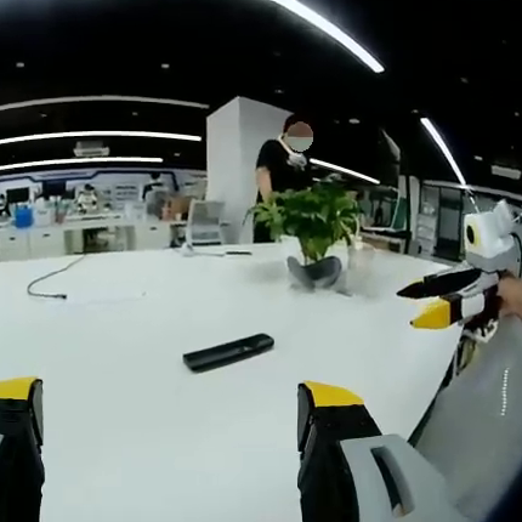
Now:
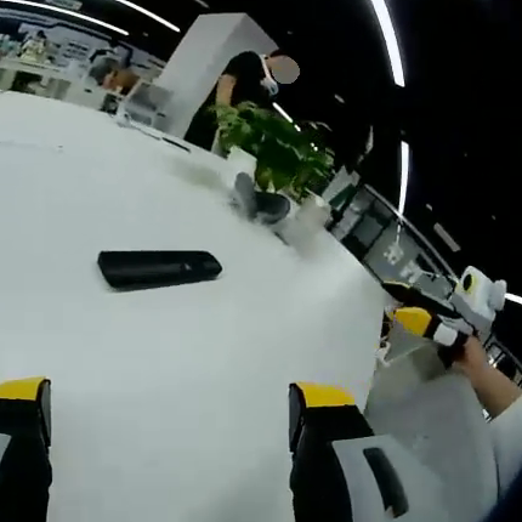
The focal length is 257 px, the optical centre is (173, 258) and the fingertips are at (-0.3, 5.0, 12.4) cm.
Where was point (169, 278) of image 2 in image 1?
[234, 357]
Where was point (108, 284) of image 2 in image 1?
[191, 371]
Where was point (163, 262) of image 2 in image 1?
[228, 349]
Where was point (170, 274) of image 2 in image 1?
[236, 355]
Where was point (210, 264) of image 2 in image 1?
[264, 341]
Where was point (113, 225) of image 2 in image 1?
[196, 332]
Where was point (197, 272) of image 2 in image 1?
[254, 348]
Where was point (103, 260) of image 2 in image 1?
[186, 358]
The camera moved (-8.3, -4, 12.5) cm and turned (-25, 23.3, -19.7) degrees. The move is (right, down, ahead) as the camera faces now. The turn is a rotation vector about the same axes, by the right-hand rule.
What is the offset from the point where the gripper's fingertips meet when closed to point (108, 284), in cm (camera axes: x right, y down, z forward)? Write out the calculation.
Match in image 1: (191, 371)
Lens distortion: too large to triangulate
Depth by eye ≈ 21.5 cm
Right of the camera ≈ -5.6 cm
Down from the camera ≈ 2.3 cm
Offset = (right, down, depth) − fingertips = (-5.6, 2.3, 21.5) − (-0.3, 5.0, 12.4) = (-5.3, -2.7, 9.1) cm
Between the fingers? no
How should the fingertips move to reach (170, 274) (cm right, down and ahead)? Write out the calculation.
Match in image 1: (236, 355)
Lens distortion: small
With the camera's turn undone = (236, 355) rotated by (25, -23.3, 19.7) degrees = (114, 236)
Disparity in x = 114 − 170 = -56 px
Pixels from centre = 114 − 173 = -59 px
Depth = (focal length × move right − pixels from centre × move ahead) ÷ disparity = (257 × (-8.3) − (-59) × 12.5) ÷ (-56) = (-2133.1 − (-737.5)) ÷ (-56) = -1395.6 ÷ (-56) = 24.9 cm
Right of the camera = (x − centre x) × depth ÷ focal length = (170 − 173) × 24.9 ÷ 257 = -0.3 cm
Down from the camera = (y − centre y) × depth ÷ focal length = (274 − 258) × 24.9 ÷ 257 = 1.6 cm
Offset = (right, down, depth) − fingertips = (-0.3, 1.6, 24.9) − (-0.3, 5.0, 12.4) = (0.0, -3.4, 12.5) cm
Between the fingers? no
